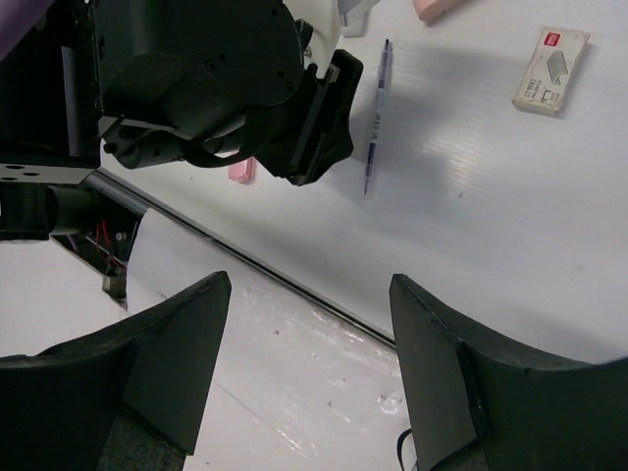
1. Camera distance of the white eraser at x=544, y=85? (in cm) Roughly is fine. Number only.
27
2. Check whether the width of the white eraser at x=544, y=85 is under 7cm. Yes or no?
Yes.
